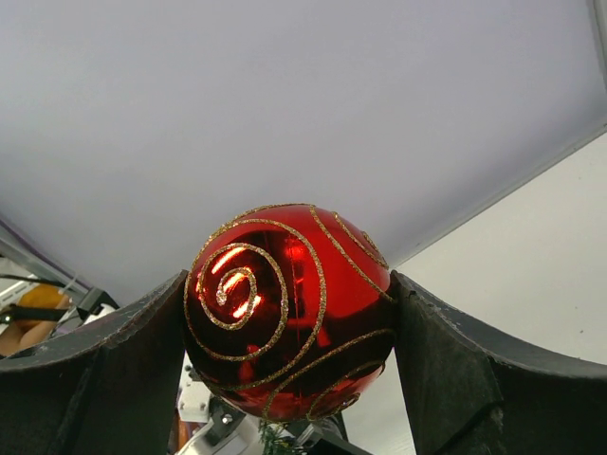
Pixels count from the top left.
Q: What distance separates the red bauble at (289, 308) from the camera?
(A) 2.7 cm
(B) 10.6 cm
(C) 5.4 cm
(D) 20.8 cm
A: B
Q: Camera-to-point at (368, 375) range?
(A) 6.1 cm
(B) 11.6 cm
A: B
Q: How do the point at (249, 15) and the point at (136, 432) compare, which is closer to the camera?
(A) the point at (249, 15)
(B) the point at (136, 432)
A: B
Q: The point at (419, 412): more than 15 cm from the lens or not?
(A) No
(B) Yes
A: A
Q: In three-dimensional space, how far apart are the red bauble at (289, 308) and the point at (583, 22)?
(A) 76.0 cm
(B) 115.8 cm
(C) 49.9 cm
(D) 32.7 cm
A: A
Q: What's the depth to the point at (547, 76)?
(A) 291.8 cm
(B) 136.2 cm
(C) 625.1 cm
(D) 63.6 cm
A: D
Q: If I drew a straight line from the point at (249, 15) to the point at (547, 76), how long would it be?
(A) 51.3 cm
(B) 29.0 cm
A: A
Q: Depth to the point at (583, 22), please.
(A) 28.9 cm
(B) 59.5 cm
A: B
